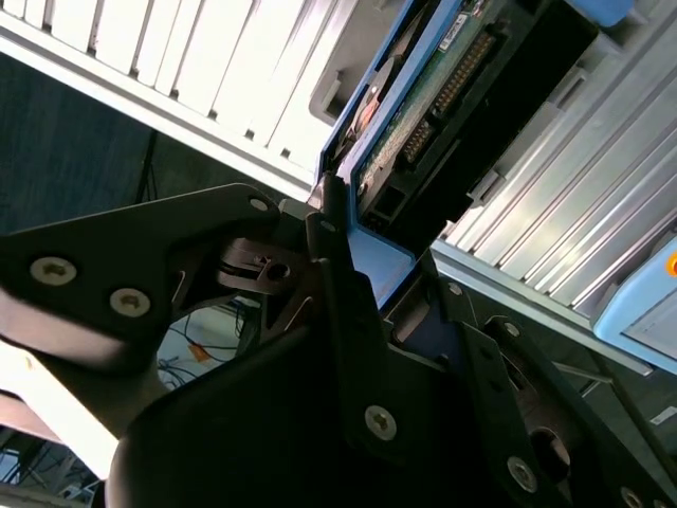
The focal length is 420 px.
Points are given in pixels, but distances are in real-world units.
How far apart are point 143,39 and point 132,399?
40.3 cm

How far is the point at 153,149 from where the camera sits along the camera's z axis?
1.151 metres

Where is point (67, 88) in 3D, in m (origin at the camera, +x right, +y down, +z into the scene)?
(-0.766, -0.460, 1.174)

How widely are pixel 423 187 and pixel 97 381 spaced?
0.328ft

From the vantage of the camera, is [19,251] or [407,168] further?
[407,168]

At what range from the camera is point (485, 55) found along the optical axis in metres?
0.113

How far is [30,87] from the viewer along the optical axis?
1.176m

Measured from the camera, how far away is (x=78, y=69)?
39.4 centimetres

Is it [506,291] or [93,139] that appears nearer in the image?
[506,291]

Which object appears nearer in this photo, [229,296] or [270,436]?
[270,436]

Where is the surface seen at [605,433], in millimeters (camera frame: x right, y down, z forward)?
(63, 43, 97)

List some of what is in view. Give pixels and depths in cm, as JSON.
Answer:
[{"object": "disk", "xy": [423, 102], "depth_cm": 12.7}]

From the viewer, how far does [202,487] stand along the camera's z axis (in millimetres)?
53

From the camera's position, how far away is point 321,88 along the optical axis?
0.387 m

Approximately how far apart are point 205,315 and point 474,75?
141.4 centimetres

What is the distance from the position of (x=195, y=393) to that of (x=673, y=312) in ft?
1.915

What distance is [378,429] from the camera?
0.068 meters

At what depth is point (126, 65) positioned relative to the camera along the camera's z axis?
38.9 cm
